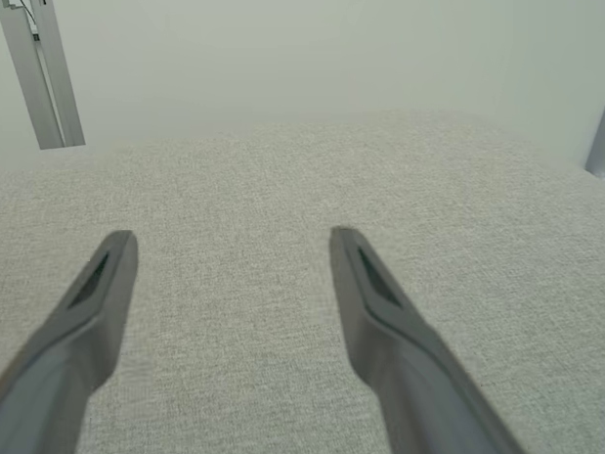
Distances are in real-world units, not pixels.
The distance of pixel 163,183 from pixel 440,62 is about 61 centimeters.
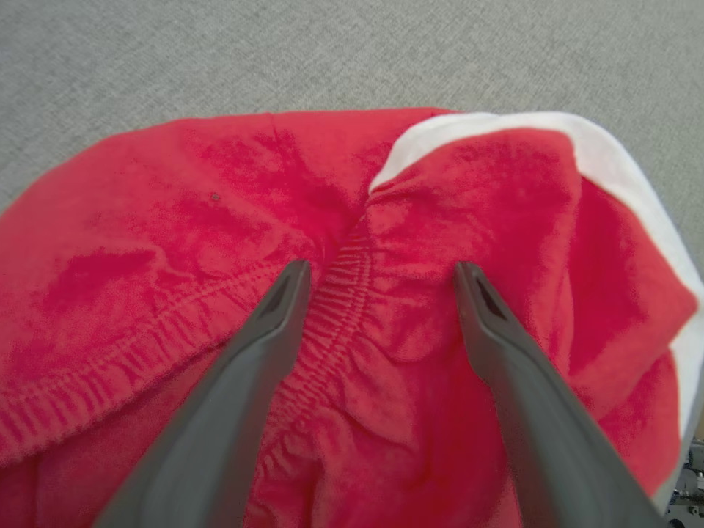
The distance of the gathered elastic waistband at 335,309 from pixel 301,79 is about 9 centimeters.
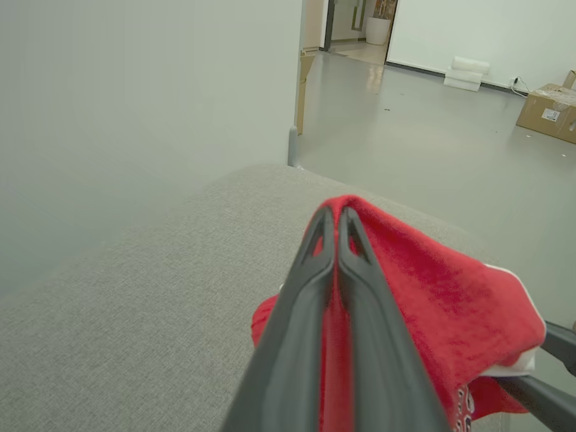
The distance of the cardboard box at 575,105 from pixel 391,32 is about 199 centimeters.
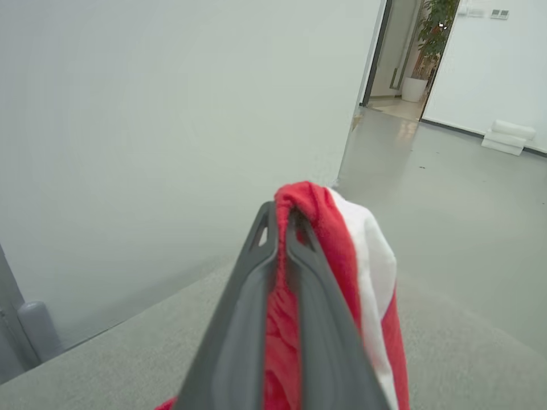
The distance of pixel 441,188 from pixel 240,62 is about 171 centimeters.
